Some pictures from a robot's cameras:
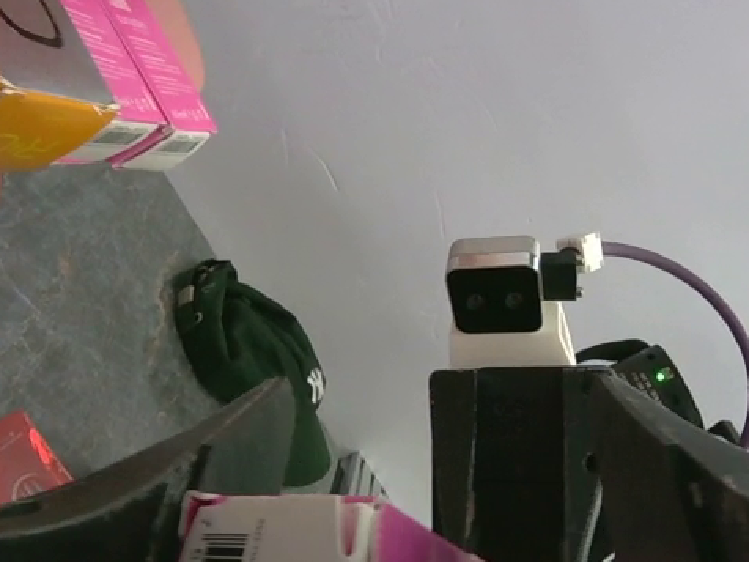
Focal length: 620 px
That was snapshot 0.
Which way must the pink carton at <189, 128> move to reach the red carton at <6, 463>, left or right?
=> Left.
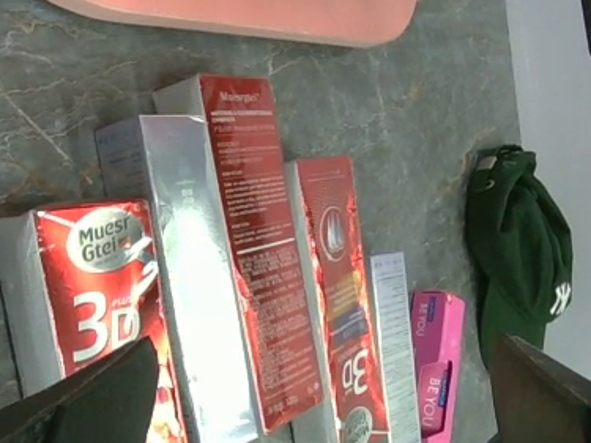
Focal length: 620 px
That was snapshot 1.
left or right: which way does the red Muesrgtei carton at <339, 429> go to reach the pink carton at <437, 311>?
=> Right.
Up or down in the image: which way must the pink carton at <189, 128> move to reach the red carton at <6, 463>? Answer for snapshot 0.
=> Down.
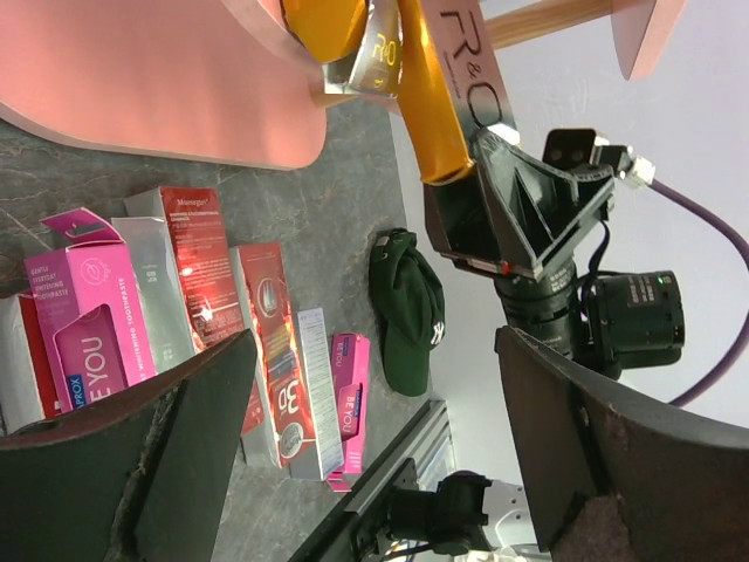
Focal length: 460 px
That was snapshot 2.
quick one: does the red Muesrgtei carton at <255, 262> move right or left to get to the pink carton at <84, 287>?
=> Left.
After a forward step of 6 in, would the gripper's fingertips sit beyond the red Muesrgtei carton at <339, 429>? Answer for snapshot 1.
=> Yes.
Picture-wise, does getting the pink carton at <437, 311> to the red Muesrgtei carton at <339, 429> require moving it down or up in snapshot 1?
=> Down.
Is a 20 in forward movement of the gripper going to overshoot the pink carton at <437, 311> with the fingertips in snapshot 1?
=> Yes.
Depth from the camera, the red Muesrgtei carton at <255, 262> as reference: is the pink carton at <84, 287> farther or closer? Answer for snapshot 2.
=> Closer.
